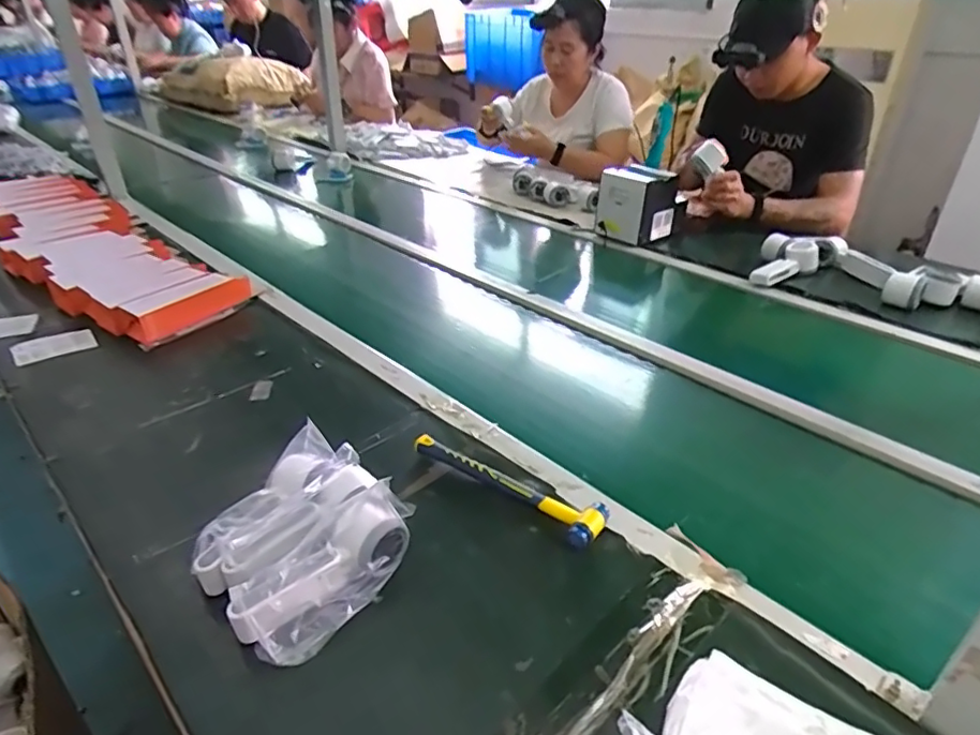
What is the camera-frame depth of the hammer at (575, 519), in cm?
69.3
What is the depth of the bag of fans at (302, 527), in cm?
58.7
